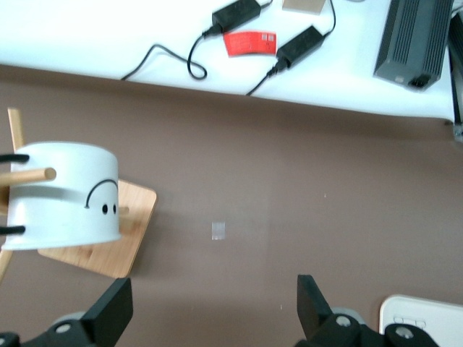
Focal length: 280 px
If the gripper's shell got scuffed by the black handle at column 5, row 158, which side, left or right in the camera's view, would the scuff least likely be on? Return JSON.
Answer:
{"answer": "right"}
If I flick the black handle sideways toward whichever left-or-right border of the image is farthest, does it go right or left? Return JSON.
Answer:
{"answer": "right"}
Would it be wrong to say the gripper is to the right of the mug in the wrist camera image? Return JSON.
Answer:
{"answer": "no"}
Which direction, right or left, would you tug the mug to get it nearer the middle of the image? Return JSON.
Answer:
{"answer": "right"}
